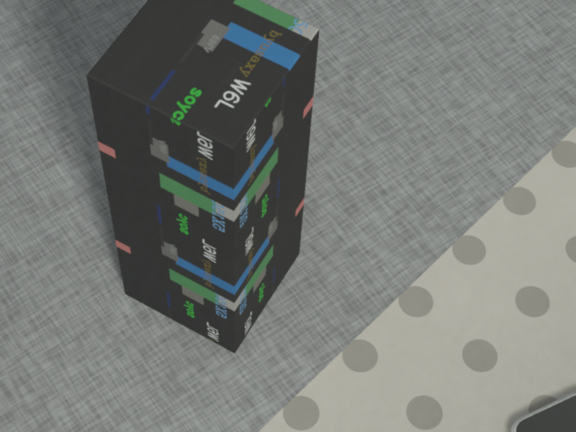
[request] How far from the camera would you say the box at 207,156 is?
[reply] 51.2 cm.
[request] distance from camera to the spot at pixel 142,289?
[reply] 66.7 cm.
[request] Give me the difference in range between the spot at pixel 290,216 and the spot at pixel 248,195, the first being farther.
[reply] 9.1 cm.
